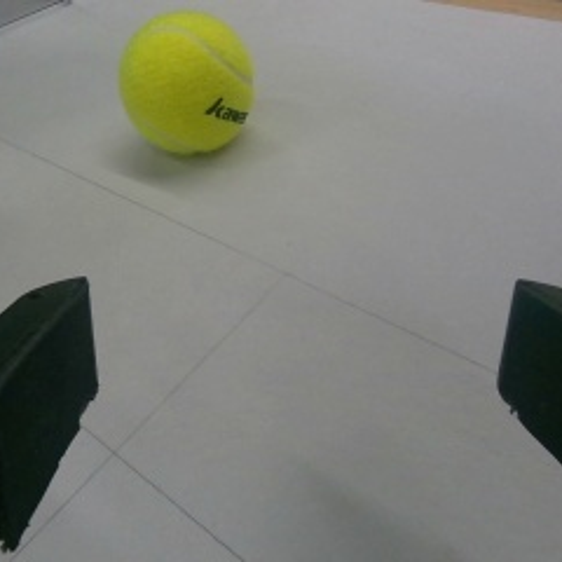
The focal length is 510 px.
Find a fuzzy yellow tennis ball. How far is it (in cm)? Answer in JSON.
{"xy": [186, 66], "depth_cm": 22.3}
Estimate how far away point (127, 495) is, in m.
0.148
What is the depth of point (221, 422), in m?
0.161
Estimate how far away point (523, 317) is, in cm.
9.2
